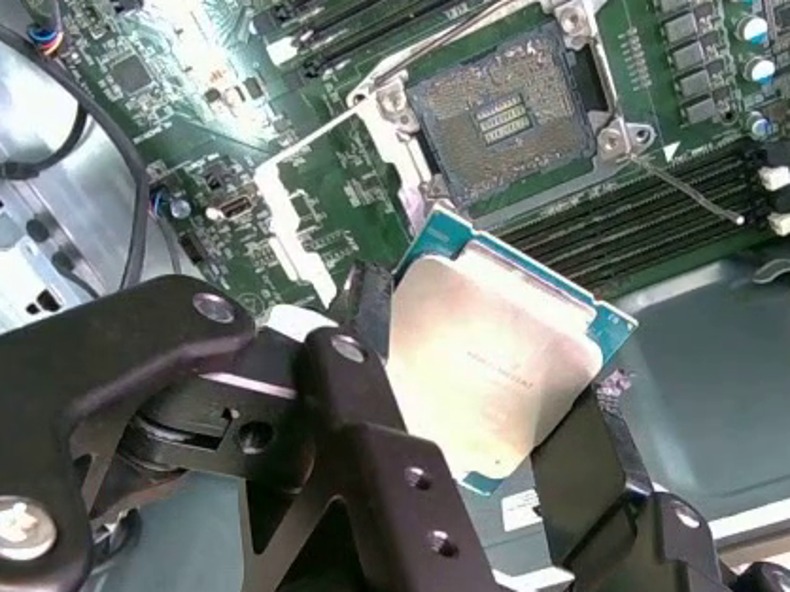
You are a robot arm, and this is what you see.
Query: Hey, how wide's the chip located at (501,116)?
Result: 5.7cm
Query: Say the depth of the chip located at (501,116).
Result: 28.3cm
